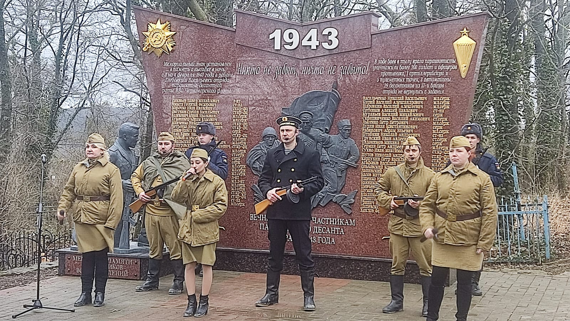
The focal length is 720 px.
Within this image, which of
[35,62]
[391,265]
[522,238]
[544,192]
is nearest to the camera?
[391,265]

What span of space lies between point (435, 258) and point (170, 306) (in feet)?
10.2

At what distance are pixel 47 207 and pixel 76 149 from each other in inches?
255

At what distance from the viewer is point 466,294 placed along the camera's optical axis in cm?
669

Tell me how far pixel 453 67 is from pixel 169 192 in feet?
12.9

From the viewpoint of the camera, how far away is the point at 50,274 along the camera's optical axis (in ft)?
33.8

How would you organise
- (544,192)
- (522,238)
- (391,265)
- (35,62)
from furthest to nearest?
1. (35,62)
2. (544,192)
3. (522,238)
4. (391,265)

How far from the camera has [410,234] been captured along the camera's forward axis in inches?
305

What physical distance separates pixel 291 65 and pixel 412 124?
6.36 ft

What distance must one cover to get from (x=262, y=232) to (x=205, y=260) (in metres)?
2.89

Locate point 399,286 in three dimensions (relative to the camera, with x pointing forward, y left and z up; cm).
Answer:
(790, -126, -139)

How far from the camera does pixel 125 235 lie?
9945 mm

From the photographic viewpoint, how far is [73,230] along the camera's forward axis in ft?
33.7

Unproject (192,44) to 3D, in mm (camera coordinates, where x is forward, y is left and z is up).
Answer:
(10656, 1374, 1719)

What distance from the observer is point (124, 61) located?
1838 cm

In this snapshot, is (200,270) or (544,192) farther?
(544,192)

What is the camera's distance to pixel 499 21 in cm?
1427

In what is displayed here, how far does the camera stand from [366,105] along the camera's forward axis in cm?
966

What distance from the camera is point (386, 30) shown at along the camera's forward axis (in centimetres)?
952

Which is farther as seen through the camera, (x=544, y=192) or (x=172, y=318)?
(x=544, y=192)

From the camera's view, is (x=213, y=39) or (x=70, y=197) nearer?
(x=70, y=197)

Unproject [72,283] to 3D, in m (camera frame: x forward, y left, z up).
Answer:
(9.50, 2.81, -1.62)

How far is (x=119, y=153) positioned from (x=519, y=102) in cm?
971
